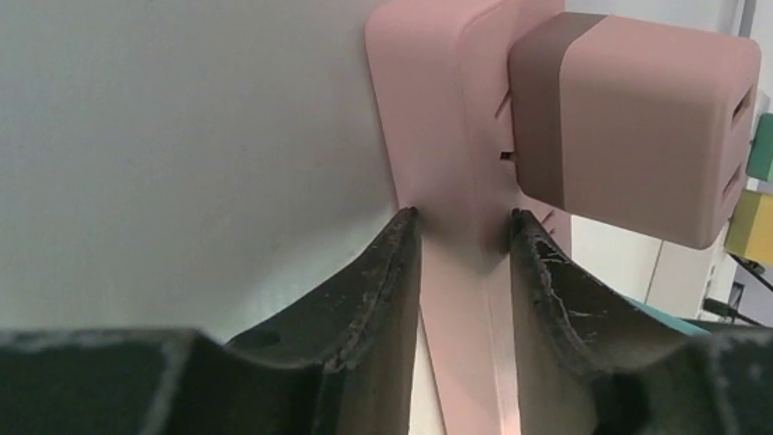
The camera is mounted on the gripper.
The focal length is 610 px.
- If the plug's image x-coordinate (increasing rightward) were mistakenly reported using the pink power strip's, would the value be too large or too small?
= too small
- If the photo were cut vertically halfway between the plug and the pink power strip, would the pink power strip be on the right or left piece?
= left
